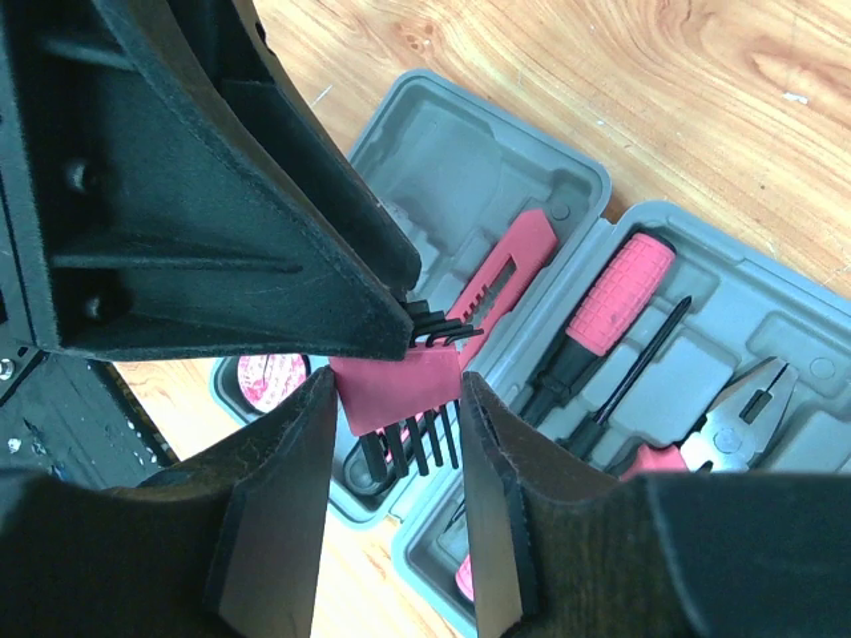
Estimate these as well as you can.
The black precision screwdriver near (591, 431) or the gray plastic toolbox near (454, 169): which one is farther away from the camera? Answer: gray plastic toolbox
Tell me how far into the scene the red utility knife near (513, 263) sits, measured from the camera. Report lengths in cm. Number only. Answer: 24.2
